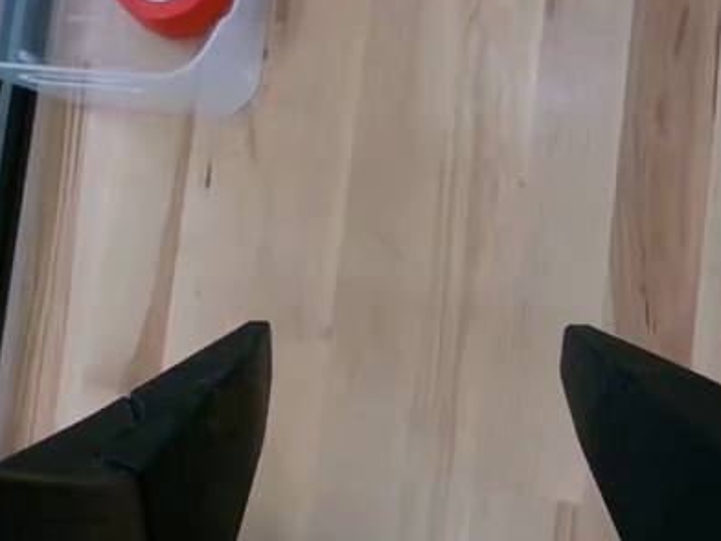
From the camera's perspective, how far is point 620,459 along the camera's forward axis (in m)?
0.089

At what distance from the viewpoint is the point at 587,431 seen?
9.9cm

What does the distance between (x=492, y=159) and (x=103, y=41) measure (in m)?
0.226

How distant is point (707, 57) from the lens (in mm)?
295

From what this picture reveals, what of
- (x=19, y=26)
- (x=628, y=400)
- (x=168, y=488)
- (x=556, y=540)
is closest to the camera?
(x=168, y=488)

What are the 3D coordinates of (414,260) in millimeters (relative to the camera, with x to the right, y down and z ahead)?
(28, -5, 310)

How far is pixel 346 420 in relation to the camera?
0.311 m

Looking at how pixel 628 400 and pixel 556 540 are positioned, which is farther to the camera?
pixel 556 540

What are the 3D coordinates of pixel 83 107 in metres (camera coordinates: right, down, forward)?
(-0.157, -0.092, 0.336)

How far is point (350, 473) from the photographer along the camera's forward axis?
31.0cm

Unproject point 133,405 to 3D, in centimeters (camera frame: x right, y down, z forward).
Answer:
(-2.8, 1.7, 7.4)

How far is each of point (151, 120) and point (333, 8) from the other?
0.118 meters

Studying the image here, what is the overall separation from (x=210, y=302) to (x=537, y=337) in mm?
173

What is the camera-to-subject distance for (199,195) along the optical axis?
1.070ft

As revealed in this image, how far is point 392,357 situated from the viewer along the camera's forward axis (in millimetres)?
310

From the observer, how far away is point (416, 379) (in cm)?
30.8

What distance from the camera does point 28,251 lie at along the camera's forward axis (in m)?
0.337

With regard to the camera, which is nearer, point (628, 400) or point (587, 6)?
point (628, 400)

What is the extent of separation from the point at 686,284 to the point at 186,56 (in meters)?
0.290

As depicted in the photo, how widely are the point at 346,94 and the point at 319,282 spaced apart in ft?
0.333

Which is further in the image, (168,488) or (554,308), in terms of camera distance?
(554,308)

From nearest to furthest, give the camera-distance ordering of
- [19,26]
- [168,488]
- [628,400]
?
[168,488] → [628,400] → [19,26]

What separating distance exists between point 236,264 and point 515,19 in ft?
0.645
